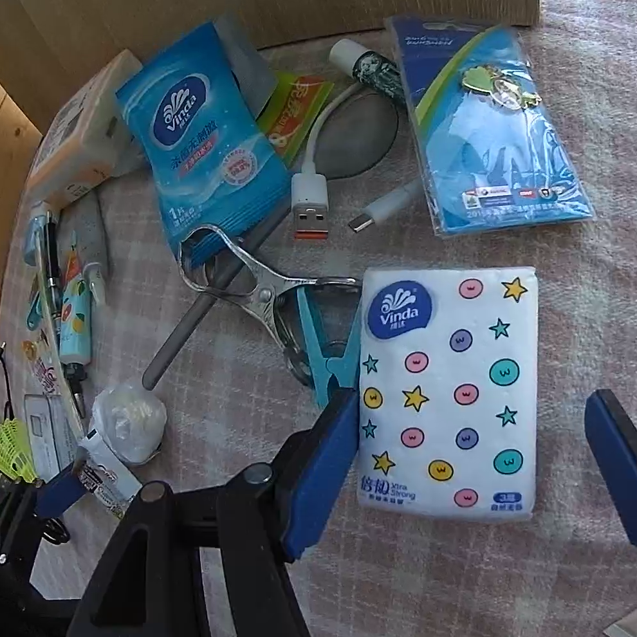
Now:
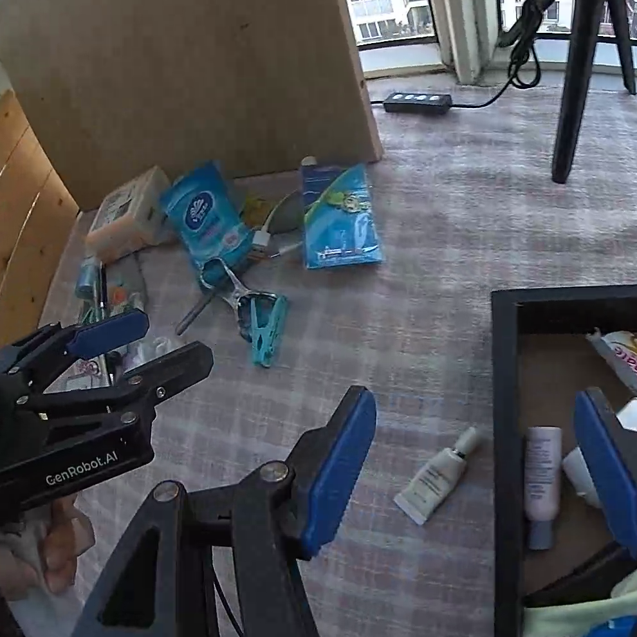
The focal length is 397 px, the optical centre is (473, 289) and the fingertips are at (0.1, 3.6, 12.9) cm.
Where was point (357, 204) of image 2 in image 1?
[518, 94]
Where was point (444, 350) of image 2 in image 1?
out of view
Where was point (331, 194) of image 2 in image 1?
[462, 70]
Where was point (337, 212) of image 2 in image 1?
[482, 106]
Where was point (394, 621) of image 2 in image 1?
out of view
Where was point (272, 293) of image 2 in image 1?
[347, 275]
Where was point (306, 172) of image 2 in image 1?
[405, 29]
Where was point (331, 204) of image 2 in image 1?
[468, 88]
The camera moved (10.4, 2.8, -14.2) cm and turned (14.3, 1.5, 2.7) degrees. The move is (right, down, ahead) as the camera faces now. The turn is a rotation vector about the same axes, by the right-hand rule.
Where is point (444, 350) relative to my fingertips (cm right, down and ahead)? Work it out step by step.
In image 1: out of view, so can't triangulate
Estimated depth: about 25.0 cm
Right of the camera = (x - centre x) * depth / focal length = (444 - 473) * 25.0 / 397 = -1.8 cm
Down from the camera = (y - centre y) * depth / focal length = (350 - 289) * 25.0 / 397 = 3.8 cm
Offset = (right, down, depth) - fingertips = (-1.8, 3.8, 25.0) - (0.1, 3.6, 12.9) = (-1.9, 0.2, 12.1) cm
Between the fingers? no
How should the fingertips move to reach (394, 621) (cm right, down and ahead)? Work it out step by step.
In image 1: out of view, so can't triangulate
Estimated depth: about 17.7 cm
Right of the camera: about -4.8 cm
Down from the camera: about 20.5 cm
Offset = (right, down, depth) - fingertips = (-4.8, 20.5, 17.7) - (0.1, 3.6, 12.9) = (-4.9, 16.9, 4.8) cm
Between the fingers? no
